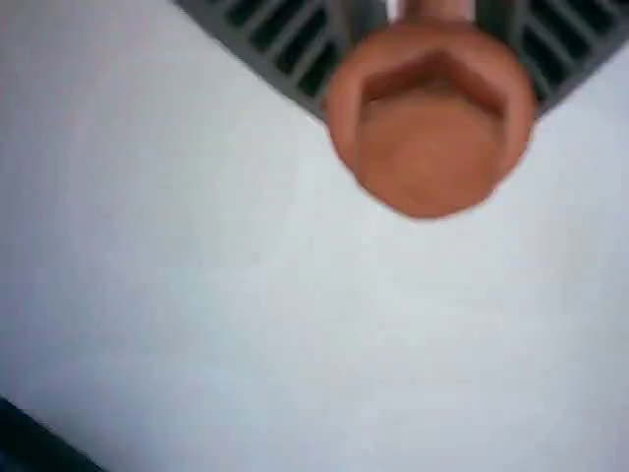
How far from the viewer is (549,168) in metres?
0.211

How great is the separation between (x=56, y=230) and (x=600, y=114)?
0.872 feet

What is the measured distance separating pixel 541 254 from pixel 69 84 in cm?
23.9

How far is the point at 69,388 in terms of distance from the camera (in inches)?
9.69

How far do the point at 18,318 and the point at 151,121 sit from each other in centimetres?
12.9

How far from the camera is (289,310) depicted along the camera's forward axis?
232 mm

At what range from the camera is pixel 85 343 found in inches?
9.40

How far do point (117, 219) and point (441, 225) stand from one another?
160 millimetres

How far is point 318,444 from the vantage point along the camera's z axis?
25.4 centimetres

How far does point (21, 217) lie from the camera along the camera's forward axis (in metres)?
0.221

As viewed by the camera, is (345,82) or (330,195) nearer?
(345,82)

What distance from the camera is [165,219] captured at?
22.0 cm

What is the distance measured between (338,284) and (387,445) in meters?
0.102

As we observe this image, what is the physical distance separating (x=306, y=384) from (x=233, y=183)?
0.381ft

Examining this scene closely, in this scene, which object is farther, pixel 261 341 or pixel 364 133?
pixel 261 341

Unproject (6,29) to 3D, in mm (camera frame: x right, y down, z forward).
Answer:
(-138, -93, 198)

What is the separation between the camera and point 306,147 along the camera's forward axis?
0.210 m

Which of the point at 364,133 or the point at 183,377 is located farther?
the point at 183,377

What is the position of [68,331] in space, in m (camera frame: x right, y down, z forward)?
(-0.131, 0.051, 0.237)

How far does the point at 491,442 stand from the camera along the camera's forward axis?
0.252 m

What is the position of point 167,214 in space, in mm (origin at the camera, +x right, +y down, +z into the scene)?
(-72, -10, 220)
